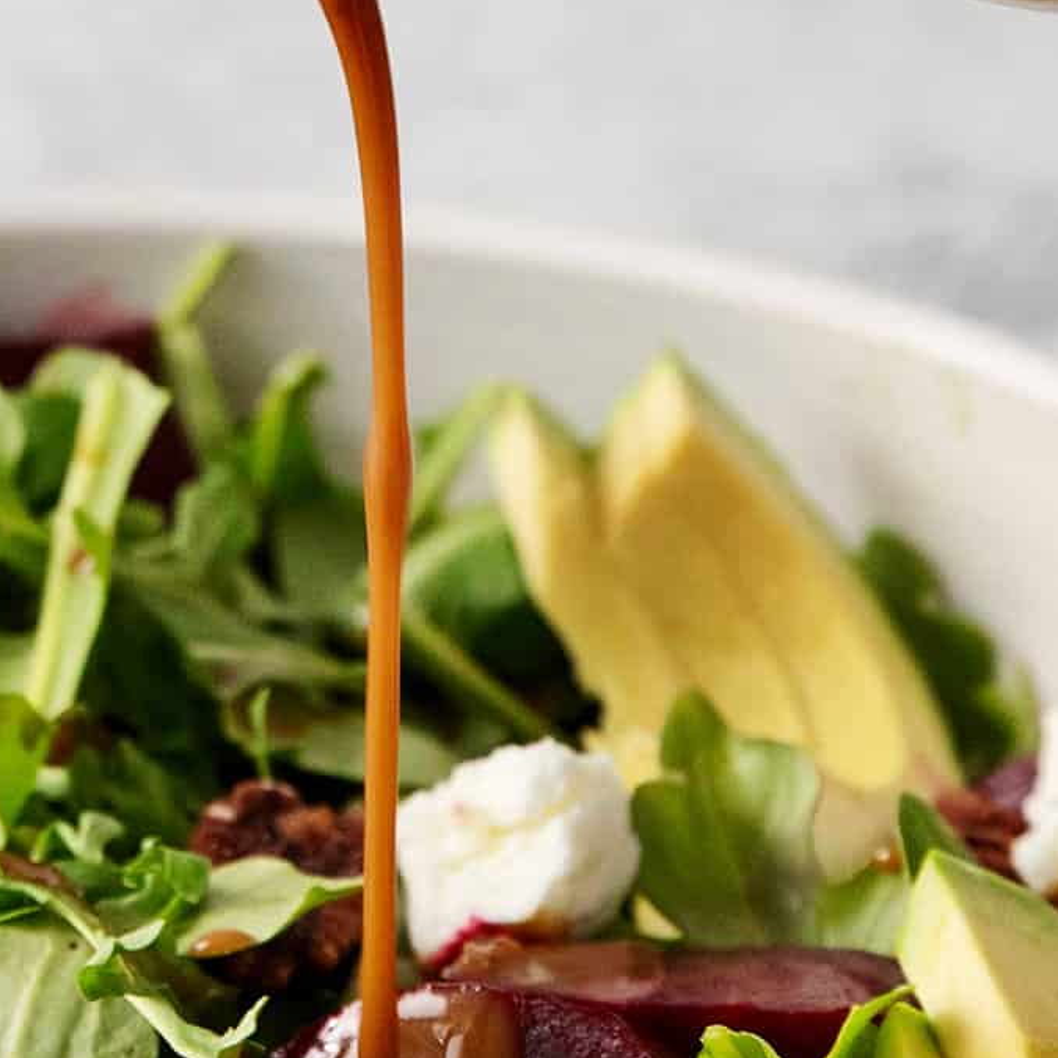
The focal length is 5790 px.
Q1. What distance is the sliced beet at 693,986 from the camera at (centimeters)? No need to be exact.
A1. ~56 cm

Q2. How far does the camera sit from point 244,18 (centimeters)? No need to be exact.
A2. ~90 cm

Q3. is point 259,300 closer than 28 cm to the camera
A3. no

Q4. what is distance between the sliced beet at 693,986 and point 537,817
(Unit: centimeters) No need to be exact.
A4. ~3 cm

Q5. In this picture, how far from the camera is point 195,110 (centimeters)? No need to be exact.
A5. ~87 cm

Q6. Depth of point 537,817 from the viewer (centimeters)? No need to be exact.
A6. ~58 cm

